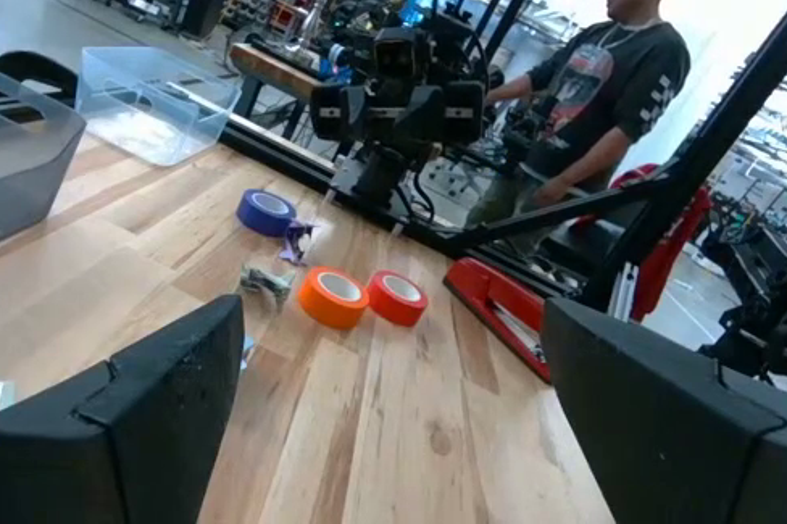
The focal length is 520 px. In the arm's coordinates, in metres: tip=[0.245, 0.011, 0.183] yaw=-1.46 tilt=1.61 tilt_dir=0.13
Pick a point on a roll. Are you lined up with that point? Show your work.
Roll: pixel (331, 297)
Going straight down, the gripper lands: below the image
Offset right in the image ≈ 0.038 m
Offset up in the image ≈ 0.321 m
Image right, in the arm's axes = (cos(yaw), sin(yaw)) = (cos(-1.46), sin(-1.46)) = (0.111, -0.994)
Image up, in the arm's axes = (-sin(yaw), cos(yaw)) = (0.994, 0.111)
Move = offset right * image right + offset up * image up = 0.038 * (0.111, -0.994) + 0.321 * (0.994, 0.111) = (0.323, -0.002) m
Target = tip + move = (0.245, 0.011) + (0.323, -0.002) = (0.568, 0.009) m
Length of the move = sqrt(0.323^2 + (-0.002)^2) = 0.323 m
Lined up (within 0.02 m)? 0.323 >= 0.02, so no
